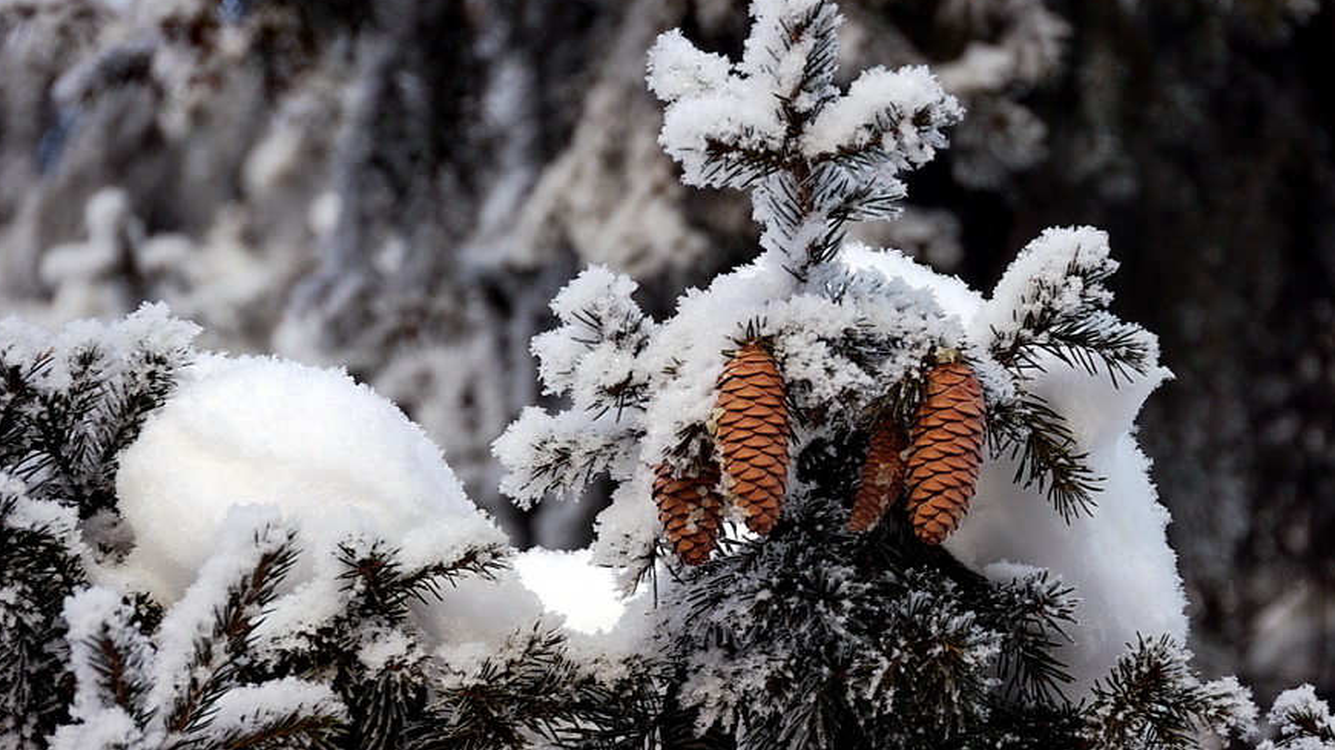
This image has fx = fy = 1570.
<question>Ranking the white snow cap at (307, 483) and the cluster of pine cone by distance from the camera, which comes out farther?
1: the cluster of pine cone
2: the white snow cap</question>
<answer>2: the white snow cap</answer>
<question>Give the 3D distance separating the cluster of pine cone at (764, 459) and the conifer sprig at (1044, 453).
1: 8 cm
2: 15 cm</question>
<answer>2: 15 cm</answer>
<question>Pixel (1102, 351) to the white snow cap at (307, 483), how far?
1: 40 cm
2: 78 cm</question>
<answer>1: 40 cm</answer>
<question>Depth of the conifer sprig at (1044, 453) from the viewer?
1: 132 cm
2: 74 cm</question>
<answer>2: 74 cm</answer>
